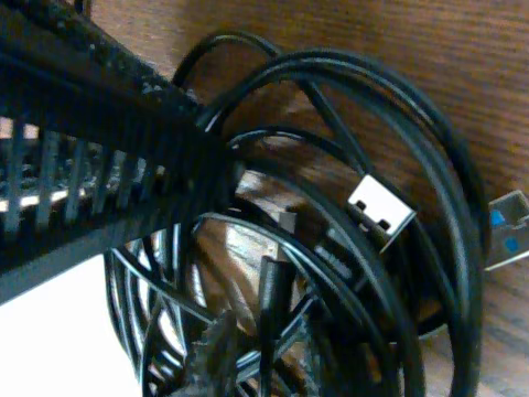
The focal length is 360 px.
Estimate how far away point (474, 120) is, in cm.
7.6
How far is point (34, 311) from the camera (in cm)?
17.5
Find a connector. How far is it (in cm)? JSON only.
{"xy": [521, 238], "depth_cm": 7.5}
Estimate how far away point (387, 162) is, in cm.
8.6
